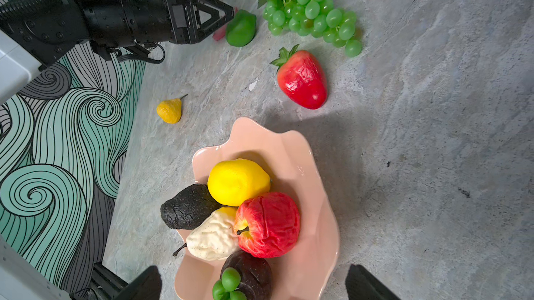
> Would nudging the dark avocado at (x=191, y=206) leftward in the camera's view give it more room from the strawberry at (x=302, y=81)?
(a) no
(b) yes
(b)
> Pushing the strawberry at (x=302, y=81) in a straight line until it touches the dark avocado at (x=191, y=206): which way does the strawberry at (x=302, y=81) travel in the camera's view, left or right?
(a) left
(b) right
(a)
